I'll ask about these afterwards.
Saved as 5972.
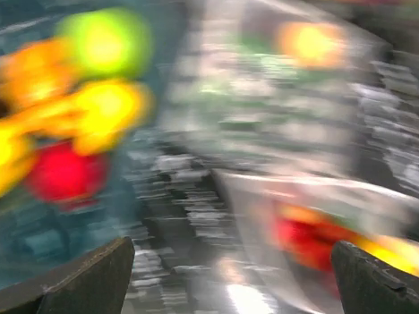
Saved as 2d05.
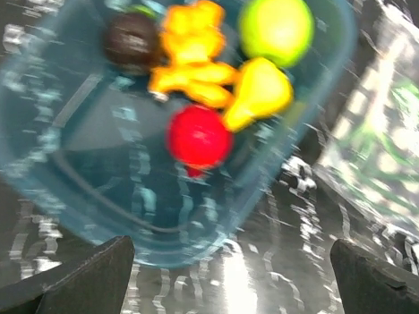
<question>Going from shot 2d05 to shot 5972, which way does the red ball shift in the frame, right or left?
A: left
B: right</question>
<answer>A</answer>
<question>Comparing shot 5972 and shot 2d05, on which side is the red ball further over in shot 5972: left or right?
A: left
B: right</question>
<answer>A</answer>
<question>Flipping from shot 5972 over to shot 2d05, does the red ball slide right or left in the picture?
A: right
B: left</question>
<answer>A</answer>
